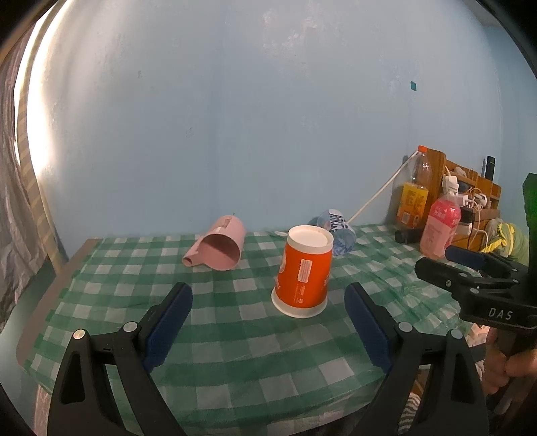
From what you can see, is the orange cup at (304, 270) too wide to fit between fingers opened to 28 millimetres?
A) No
B) Yes
-> B
Where is the pink cup at (220, 243) relative to the orange cup at (304, 270) in the image, left or right?
A) left
B) right
-> A
which direction in depth does the orange cup at (304, 270) travel to get to the pink cup at (220, 243): farther from the camera or closer to it?
A) closer
B) farther
-> B
